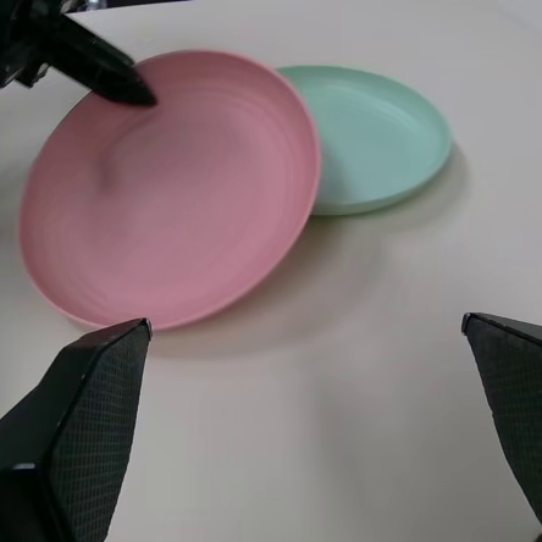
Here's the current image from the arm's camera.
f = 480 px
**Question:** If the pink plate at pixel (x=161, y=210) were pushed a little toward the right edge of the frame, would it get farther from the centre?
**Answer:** no

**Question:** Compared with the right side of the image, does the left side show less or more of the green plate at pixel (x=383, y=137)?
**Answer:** less

